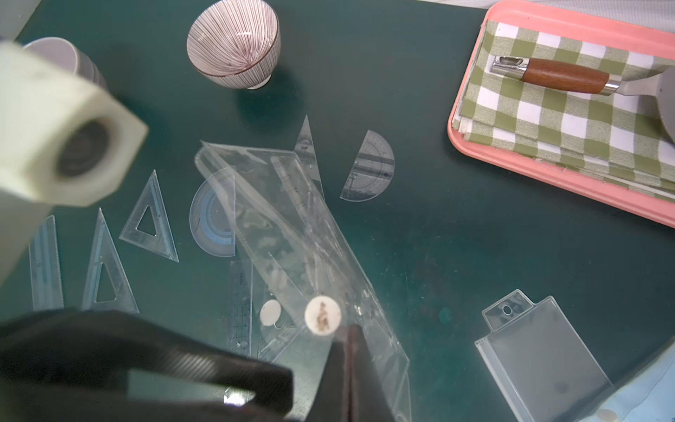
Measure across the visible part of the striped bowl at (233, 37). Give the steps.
Actual size ≈ 11.5 cm
Edges: (186, 44), (280, 44)
Size in the image = 280 - 186 = 94 px
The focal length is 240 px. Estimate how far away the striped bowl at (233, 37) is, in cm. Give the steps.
Distance from the camera = focal length · actual size / size in the image = 240 · 11.5 / 94 = 29.4 cm
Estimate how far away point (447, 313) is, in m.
0.239
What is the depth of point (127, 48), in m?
0.374
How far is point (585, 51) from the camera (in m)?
0.285
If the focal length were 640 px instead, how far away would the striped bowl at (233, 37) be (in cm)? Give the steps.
Distance from the camera = focal length · actual size / size in the image = 640 · 11.5 / 94 = 78.3 cm
